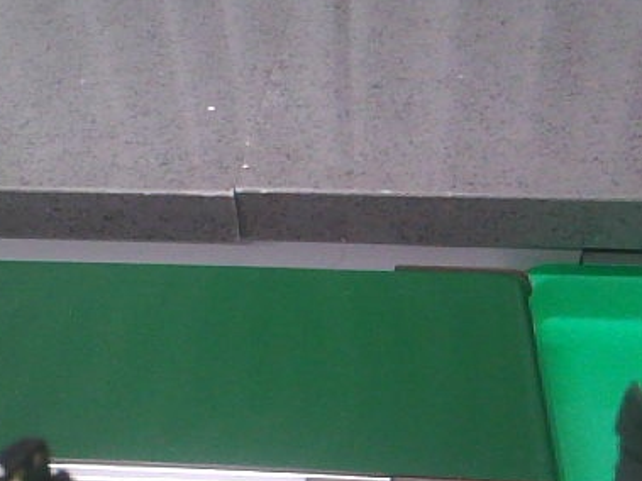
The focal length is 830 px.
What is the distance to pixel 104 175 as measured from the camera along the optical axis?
0.551 meters

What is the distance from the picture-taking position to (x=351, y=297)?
47.9 centimetres

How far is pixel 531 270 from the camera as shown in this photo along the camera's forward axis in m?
0.554

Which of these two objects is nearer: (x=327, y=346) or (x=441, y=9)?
(x=327, y=346)

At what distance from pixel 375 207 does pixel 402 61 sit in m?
0.195

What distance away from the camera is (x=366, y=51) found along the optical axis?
0.695 metres

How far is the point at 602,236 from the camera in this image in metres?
0.525

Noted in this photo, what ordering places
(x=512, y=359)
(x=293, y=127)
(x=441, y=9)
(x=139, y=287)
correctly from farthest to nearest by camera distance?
(x=441, y=9), (x=293, y=127), (x=139, y=287), (x=512, y=359)

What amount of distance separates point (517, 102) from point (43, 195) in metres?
0.338

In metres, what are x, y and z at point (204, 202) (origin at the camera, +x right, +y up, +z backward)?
(-0.075, 0.024, -0.533)

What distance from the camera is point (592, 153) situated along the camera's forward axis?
0.552 metres

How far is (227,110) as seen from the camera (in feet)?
2.025

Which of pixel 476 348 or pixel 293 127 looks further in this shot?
pixel 293 127

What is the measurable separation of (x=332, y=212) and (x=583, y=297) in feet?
0.576

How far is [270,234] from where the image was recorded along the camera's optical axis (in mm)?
550

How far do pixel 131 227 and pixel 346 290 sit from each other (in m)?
0.160

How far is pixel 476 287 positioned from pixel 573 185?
0.100 m

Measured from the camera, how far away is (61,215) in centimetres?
54.9

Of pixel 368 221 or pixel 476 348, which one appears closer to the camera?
pixel 476 348

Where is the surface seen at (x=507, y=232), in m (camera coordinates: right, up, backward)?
(0.119, 0.005, -0.532)

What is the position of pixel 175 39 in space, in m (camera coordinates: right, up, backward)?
(-0.126, 0.173, -0.726)

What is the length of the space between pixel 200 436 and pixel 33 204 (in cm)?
22.6

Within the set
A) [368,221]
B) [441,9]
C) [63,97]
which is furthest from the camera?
[441,9]
